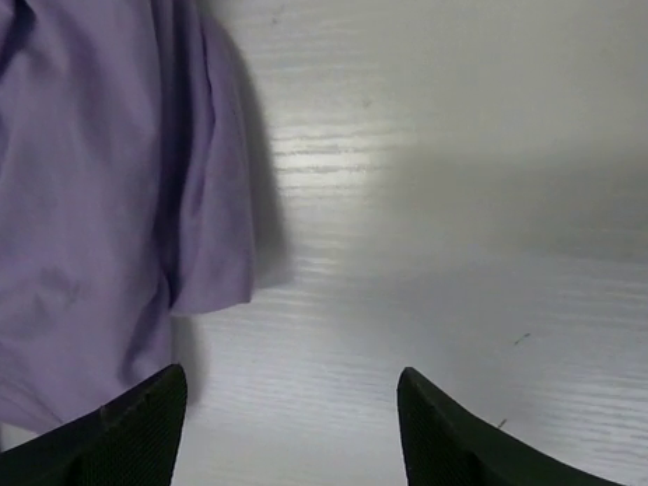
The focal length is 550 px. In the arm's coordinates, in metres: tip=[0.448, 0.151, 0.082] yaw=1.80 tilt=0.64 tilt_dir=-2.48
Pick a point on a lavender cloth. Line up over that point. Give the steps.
Lavender cloth: at (52, 178)
Spot straight below the gripper: (348, 311)
Offset right in the image ≈ -0.097 m
Offset up in the image ≈ 0.049 m
Image right, in the arm's axes = (cos(yaw), sin(yaw)) = (cos(1.80), sin(1.80)) = (-0.227, 0.974)
Image up, in the arm's axes = (-sin(yaw), cos(yaw)) = (-0.974, -0.227)
Move = offset right · image right + offset up · image up = -0.097 · (-0.227, 0.974) + 0.049 · (-0.974, -0.227) = (-0.026, -0.106) m
Goal = tip + move = (0.448, 0.151) + (-0.026, -0.106) = (0.422, 0.045) m
Length of the move = √((-0.026)² + (-0.106)²) = 0.109 m
Lined up before moving (within 0.02 m)? 0.109 ≥ 0.02, so no
